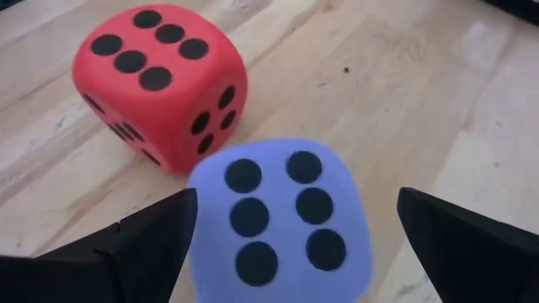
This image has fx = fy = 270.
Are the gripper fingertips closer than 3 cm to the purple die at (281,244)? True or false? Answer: True
